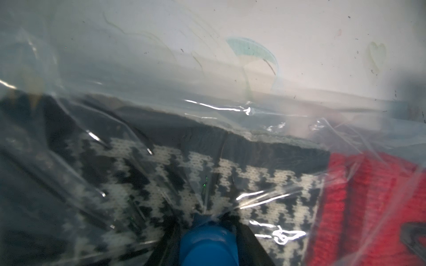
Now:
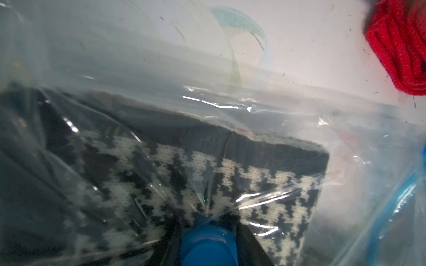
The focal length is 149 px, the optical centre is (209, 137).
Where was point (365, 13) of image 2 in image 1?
[372, 36]
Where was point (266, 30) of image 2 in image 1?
[277, 56]
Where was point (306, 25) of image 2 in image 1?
[315, 50]
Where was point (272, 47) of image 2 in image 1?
[283, 72]
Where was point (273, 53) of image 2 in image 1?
[284, 77]
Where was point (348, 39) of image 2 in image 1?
[356, 61]
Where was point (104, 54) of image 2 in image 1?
[131, 84]
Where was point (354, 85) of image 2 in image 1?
[363, 105]
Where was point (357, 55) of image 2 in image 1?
[365, 75]
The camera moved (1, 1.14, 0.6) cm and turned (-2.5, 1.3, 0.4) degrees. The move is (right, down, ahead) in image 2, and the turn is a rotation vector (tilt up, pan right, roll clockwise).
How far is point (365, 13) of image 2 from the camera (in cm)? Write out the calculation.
Same point in image 1: (372, 36)
Lens distortion: small, but non-square pixels can throw off triangulation
Depth ~ 17.5 cm
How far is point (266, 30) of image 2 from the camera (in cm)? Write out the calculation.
Same point in image 1: (277, 56)
Lens distortion: small, but non-square pixels can throw off triangulation
Depth ~ 13.4 cm
